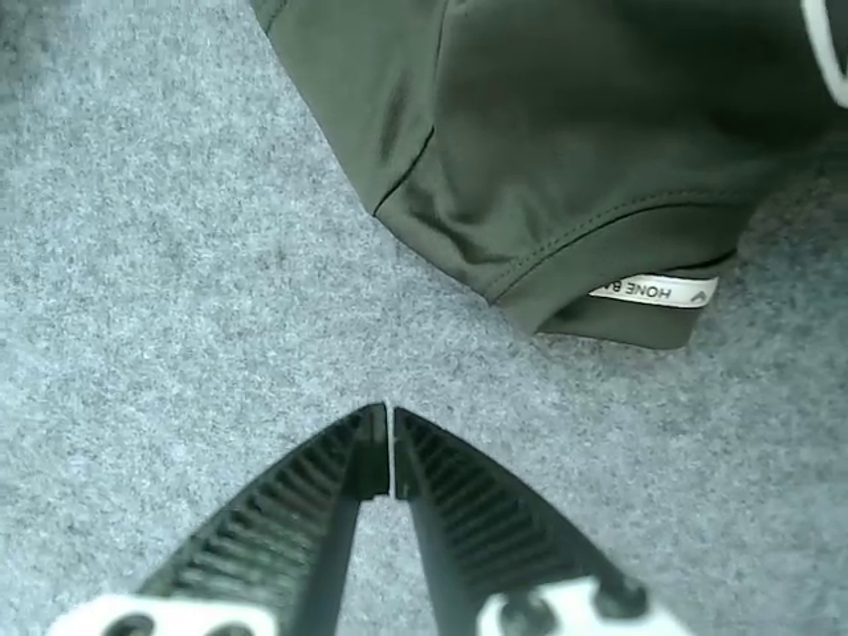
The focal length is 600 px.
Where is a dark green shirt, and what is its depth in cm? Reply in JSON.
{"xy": [557, 133], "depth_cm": 18.8}
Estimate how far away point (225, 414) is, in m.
0.272
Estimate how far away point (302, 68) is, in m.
0.227
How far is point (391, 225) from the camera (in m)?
0.217
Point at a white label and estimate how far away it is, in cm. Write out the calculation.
Position in the image: (653, 289)
Endpoints: (598, 288), (713, 293)
Apparent size = √((713 - 598)² + (293 - 288)²) = 115 px
True size ≈ 3.5 cm
Depth = focal length × true size / apparent size = 600 × 3.5 / 115 = 18.3 cm
